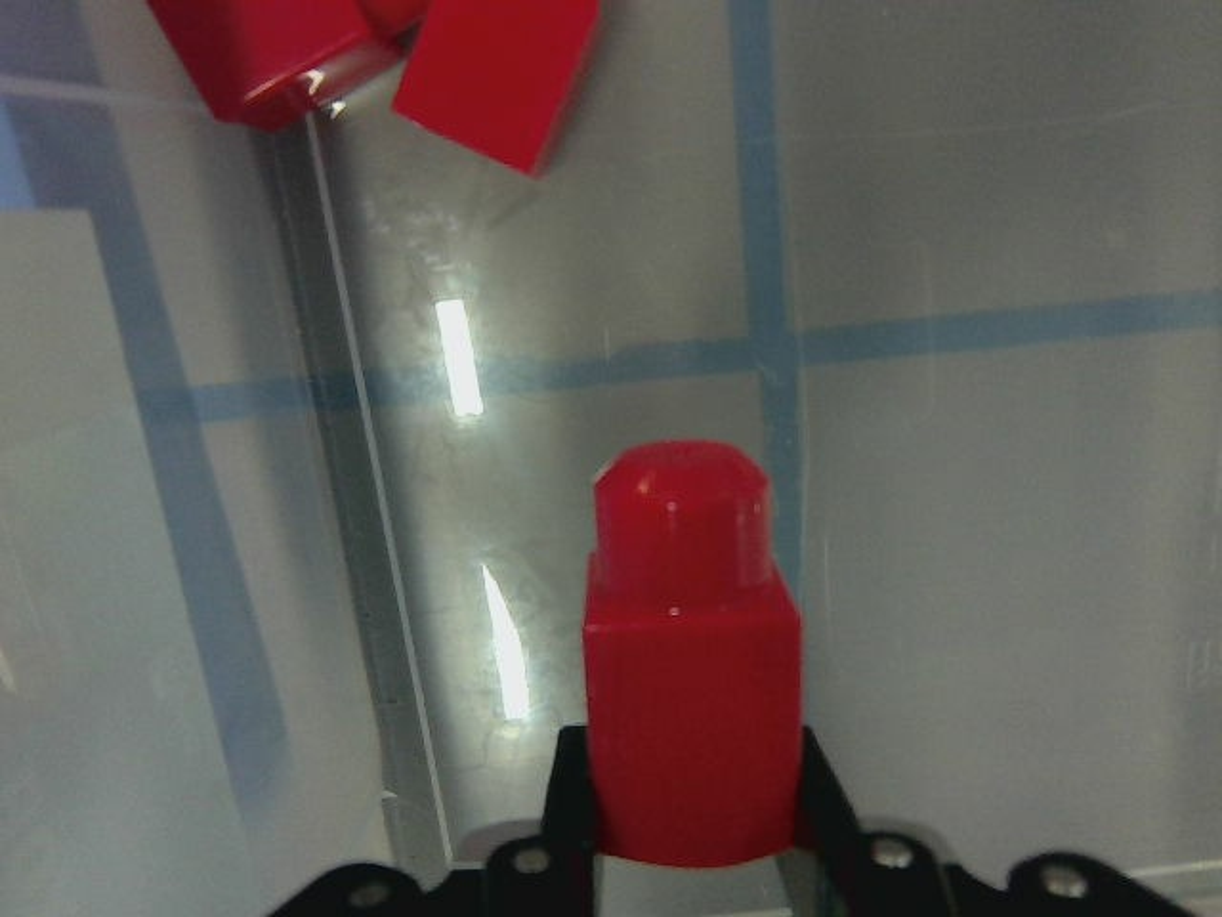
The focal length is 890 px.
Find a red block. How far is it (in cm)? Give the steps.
Location: (694, 625)
Opposite edges: (693, 442), (693, 866)
Size in the image = 866 - 442 = 424 px
True size: about 6.3 cm
Depth = focal length * true size / size in the image = 890 * 6.3 / 424 = 13.2 cm
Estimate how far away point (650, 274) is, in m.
0.225
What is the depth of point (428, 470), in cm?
23.7
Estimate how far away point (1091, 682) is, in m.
0.261
